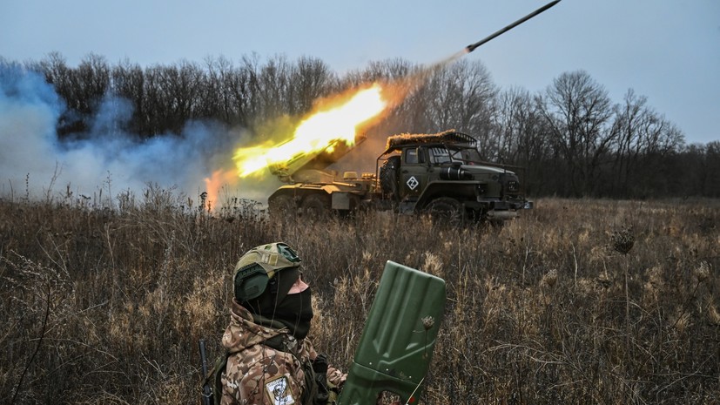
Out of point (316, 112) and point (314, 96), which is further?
point (314, 96)

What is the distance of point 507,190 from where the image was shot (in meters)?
10.6

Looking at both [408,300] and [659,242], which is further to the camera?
[659,242]

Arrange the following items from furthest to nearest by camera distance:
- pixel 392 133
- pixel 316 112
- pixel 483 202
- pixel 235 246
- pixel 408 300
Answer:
pixel 392 133
pixel 316 112
pixel 483 202
pixel 235 246
pixel 408 300

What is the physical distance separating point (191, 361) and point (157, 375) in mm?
269

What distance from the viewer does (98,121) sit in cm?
2009

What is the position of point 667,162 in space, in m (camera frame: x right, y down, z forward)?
(32.20, -4.20, 48.19)

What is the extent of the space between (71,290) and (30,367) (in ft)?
4.87

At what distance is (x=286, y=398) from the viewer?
1.74 m

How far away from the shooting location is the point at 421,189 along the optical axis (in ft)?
35.8

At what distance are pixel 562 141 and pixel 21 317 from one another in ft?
166

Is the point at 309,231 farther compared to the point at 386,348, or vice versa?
the point at 309,231

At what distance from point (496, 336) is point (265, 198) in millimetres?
12060

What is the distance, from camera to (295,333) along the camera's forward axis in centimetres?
198

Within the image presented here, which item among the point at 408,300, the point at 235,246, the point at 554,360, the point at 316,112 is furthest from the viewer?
the point at 316,112

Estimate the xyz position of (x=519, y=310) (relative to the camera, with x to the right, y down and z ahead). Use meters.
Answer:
(1.32, 0.89, 3.81)

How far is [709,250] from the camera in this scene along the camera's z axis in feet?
25.0

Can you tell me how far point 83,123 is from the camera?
1911 centimetres

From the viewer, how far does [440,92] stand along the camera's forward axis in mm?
31812

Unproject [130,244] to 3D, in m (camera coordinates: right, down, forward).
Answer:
(-2.86, 0.52, 5.73)

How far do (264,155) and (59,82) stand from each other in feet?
45.7

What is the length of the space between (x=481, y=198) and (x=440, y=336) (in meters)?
7.18

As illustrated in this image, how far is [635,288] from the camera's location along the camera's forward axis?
5.45 metres
